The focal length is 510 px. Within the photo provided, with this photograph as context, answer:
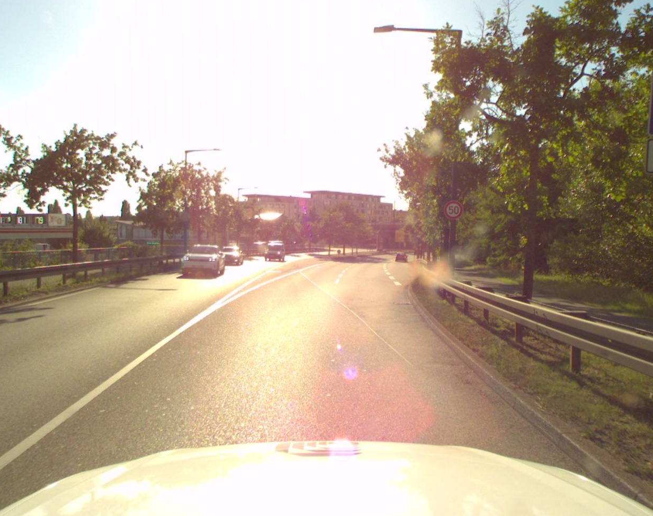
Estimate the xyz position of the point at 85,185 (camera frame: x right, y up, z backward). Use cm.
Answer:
(-993, 293, -2068)

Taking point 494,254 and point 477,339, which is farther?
point 494,254

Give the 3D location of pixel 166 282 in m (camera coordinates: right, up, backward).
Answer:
(-6.80, -1.02, -21.46)

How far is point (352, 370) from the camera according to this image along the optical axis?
6.57 metres

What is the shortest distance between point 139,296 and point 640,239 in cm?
1615

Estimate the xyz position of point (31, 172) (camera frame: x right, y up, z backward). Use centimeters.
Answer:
(-1157, 332, -1964)

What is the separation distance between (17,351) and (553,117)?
28.6 ft

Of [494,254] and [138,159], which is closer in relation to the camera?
[138,159]

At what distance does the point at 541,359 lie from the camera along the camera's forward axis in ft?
22.1

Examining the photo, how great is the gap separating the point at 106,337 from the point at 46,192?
12484mm

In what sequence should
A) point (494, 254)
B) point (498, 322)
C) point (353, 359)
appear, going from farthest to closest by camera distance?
point (494, 254)
point (498, 322)
point (353, 359)

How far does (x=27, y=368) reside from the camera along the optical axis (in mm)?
6239

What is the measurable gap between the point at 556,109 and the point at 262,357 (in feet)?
19.3

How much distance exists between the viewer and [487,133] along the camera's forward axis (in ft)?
32.1

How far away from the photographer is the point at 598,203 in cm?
1787

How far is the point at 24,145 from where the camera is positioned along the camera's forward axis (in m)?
18.0

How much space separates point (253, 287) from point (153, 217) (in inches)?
531

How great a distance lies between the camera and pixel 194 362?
6.83m

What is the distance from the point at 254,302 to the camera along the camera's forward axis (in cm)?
1456

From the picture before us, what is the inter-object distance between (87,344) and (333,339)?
12.8 feet

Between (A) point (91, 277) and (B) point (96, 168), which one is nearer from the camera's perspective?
(B) point (96, 168)

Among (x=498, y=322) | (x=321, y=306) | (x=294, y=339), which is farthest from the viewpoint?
(x=321, y=306)

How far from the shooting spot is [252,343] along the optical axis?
327 inches
